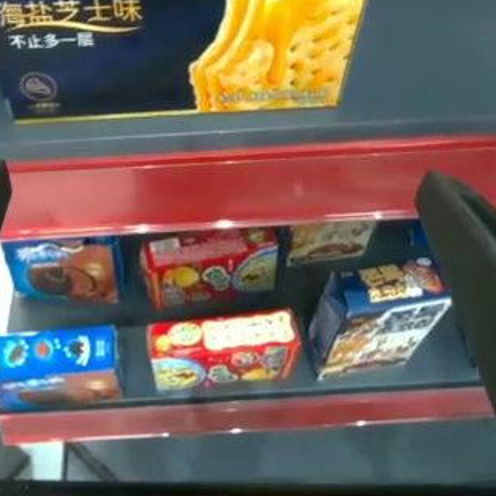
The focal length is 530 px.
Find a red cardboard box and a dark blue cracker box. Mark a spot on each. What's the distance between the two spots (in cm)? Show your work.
Red cardboard box: pixel (232, 349), depth ≈ 47.2 cm
Dark blue cracker box: pixel (48, 368), depth ≈ 46.5 cm
Offset in the image plane ≈ 16.5 cm
Depth offset = 47.2 - 46.5 = 0.7 cm
Straight-line distance = √(offset in the image plane² + depth offset²) = √(16.5² + 0.7²) = 16.5 cm
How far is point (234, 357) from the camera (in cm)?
48.2
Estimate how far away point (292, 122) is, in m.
0.229
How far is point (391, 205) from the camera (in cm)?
24.0
